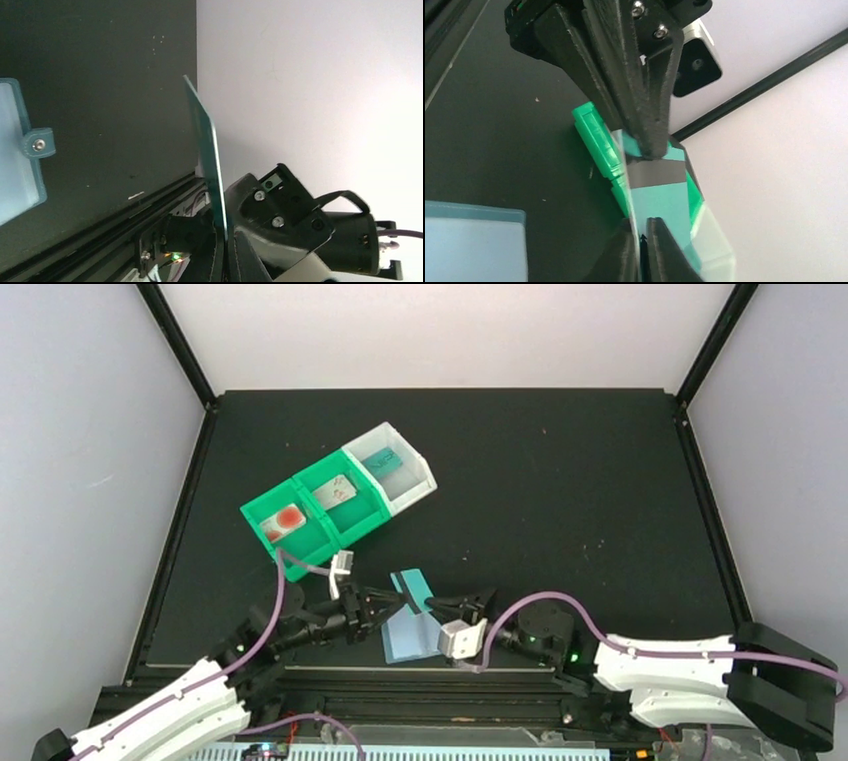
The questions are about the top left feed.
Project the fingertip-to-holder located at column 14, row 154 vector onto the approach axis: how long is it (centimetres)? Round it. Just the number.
10
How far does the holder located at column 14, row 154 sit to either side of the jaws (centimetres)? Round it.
left: 16
